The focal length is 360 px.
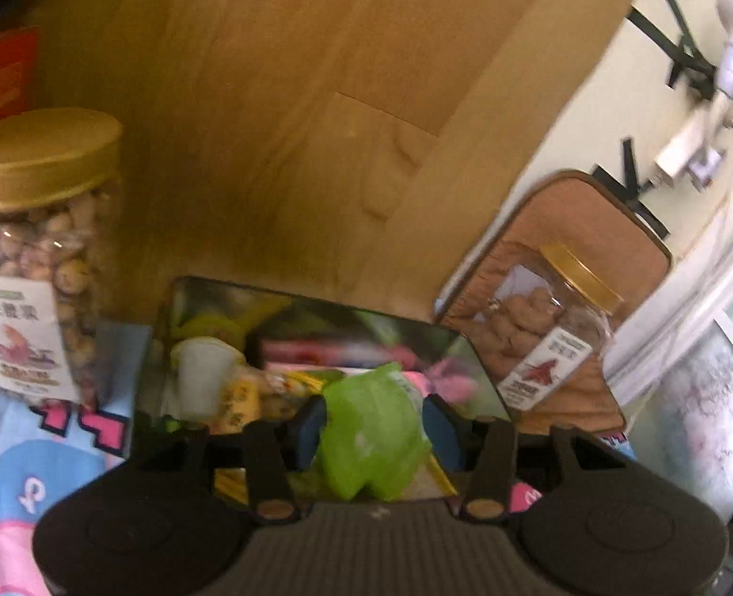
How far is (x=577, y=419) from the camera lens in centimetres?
36.0

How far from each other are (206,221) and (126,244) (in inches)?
2.70

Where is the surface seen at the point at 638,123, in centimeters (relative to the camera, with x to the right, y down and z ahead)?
(26.1, -17.7, 23.7)

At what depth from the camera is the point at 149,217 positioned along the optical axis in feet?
0.736

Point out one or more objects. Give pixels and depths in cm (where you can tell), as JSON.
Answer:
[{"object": "gold lid", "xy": [54, 156]}, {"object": "black box", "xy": [157, 327], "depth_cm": 14.4}, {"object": "green packet", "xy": [371, 431]}]

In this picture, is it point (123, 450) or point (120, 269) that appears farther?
point (120, 269)

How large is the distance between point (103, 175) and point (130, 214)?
0.397 feet

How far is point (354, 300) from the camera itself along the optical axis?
33.0cm

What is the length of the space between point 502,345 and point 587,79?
0.794 ft

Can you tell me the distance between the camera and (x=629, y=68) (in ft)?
0.648

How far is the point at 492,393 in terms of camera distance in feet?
0.680

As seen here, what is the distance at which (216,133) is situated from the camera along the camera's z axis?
20.2 centimetres

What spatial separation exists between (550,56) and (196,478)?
0.309 meters

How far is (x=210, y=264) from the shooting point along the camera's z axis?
10.51 inches

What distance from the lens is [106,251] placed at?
0.451 feet

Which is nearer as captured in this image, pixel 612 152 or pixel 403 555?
pixel 403 555

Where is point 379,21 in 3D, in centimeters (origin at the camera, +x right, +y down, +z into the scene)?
(0.6, -17.2, 17.0)

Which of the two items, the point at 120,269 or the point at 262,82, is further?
the point at 120,269
